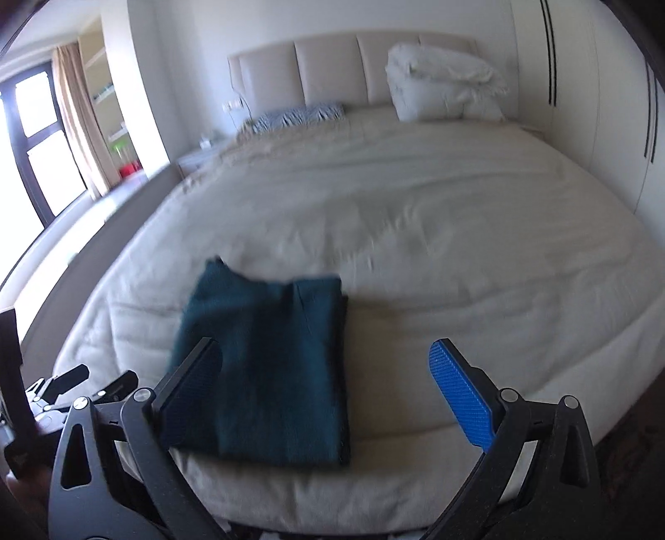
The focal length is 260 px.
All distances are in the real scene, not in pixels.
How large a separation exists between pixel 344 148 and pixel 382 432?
1.008 m

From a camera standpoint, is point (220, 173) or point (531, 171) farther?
point (220, 173)

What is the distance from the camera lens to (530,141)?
95.6 centimetres

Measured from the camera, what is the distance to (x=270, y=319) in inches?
15.43

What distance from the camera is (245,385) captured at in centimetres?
31.9

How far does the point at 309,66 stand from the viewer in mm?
1471

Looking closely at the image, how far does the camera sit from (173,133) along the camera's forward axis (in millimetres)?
1783

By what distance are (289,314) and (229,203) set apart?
536mm

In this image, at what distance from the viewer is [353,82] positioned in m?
1.520

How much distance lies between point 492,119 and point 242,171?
4.367 feet

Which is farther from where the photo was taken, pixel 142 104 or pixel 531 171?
pixel 142 104

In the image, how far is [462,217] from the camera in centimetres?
55.5

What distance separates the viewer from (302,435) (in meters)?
0.265

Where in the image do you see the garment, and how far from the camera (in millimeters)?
(270, 365), 338 millimeters

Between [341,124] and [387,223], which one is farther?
[341,124]

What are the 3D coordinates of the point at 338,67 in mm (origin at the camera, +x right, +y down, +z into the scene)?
(91, -1492, 1456)

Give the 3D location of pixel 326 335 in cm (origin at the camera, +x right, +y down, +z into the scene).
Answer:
(0.0, 8.8, 35.6)

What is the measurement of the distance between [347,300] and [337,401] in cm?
18.4
